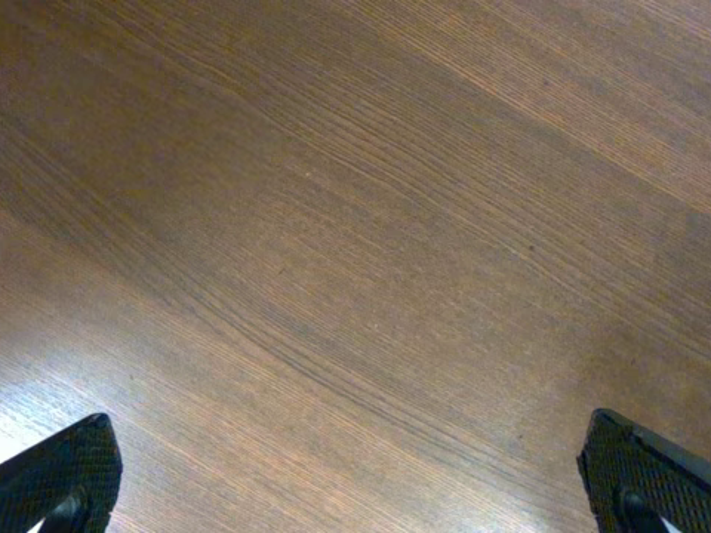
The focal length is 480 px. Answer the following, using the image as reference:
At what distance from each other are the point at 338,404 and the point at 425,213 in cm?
16.8

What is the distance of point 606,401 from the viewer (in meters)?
0.378

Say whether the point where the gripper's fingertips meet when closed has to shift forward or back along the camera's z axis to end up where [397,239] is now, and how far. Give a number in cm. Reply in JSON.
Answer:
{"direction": "forward", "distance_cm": 29.0}

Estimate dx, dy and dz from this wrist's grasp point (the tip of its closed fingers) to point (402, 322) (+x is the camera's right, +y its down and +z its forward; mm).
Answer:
(38, 10, 289)

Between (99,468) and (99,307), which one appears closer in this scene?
(99,468)

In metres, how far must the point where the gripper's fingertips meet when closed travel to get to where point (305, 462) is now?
0.319

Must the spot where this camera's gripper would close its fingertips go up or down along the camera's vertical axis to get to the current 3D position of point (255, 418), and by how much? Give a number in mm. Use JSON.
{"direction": "down", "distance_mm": 89}

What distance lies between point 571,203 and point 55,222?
0.420m

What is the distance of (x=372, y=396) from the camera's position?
38.4 cm

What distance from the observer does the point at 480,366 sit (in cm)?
38.1

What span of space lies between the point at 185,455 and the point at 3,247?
22.9 cm

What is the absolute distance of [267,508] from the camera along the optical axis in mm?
387

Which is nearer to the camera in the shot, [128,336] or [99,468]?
[99,468]

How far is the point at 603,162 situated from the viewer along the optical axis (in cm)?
38.0

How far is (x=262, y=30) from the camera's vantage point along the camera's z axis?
392 millimetres

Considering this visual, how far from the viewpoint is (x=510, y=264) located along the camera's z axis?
0.382 m

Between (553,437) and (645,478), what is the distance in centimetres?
33.9

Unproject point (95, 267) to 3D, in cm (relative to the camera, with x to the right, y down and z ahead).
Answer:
(-21.4, 0.1, 39.4)

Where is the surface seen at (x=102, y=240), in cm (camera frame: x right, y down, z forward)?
(-20.8, -2.1, 39.4)

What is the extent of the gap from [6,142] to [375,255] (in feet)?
1.055

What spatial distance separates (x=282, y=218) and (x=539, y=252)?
20.7cm

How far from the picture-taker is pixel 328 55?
0.389m

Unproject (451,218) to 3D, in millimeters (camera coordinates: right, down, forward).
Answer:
(76, -38, 384)

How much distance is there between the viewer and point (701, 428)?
14.75 inches
